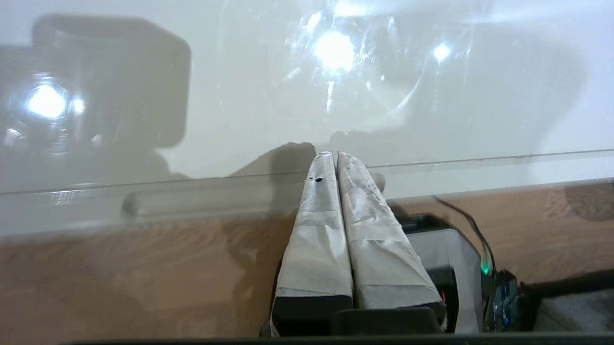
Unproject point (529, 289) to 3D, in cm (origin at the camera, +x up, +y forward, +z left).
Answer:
(-39.9, 109.0, -79.3)

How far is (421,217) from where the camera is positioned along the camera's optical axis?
0.682 metres

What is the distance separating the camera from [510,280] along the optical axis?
103.0 centimetres

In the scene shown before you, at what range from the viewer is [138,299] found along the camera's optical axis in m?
0.814

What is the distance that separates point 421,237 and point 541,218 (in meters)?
0.699

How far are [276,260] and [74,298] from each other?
513 millimetres

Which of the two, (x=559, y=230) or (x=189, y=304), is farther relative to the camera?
(x=559, y=230)

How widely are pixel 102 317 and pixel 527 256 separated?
134.0 cm

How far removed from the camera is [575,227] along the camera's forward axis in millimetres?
1091

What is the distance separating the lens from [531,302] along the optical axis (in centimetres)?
104.6

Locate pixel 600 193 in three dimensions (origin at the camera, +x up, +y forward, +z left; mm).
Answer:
(-56, 1060, -1015)

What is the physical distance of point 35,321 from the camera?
0.775 metres

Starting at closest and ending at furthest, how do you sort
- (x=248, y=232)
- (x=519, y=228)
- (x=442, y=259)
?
(x=442, y=259)
(x=248, y=232)
(x=519, y=228)

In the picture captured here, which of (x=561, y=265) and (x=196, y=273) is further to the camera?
(x=561, y=265)

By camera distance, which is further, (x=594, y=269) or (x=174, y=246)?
(x=594, y=269)

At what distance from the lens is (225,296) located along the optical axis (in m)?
0.865

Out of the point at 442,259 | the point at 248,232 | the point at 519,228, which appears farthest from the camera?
the point at 519,228

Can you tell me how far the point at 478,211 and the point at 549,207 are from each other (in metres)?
0.289

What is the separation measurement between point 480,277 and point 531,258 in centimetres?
55.7

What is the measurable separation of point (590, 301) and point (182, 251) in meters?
1.284

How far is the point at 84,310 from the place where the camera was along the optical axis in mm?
792

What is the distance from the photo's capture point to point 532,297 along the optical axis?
1.050m

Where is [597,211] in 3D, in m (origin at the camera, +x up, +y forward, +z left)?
(-0.121, 1.092, -1.037)
